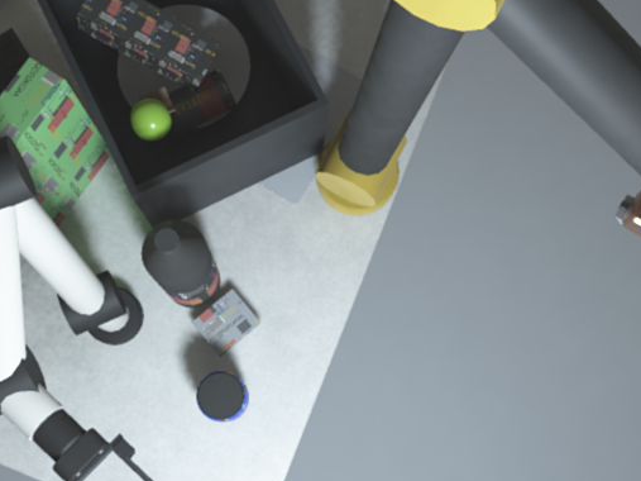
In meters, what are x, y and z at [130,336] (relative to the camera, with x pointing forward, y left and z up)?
(1.331, 0.290, -0.146)

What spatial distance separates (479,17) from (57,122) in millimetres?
673

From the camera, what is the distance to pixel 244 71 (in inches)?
56.47

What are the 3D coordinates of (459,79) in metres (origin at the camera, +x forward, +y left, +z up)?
(2.243, -0.352, 0.408)

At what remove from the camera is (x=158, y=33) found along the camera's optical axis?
49.94 inches

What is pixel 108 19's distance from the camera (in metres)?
1.252

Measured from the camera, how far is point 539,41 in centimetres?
72.2

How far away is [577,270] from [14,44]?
4.568 feet

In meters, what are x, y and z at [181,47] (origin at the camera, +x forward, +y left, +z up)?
(1.275, 0.202, 0.280)

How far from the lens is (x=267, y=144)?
1256 mm

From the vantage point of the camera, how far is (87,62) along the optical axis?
144.6 centimetres

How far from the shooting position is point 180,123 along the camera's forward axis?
1.352 meters

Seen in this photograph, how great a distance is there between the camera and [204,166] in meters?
1.208

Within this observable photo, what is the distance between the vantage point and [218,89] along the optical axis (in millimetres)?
1347
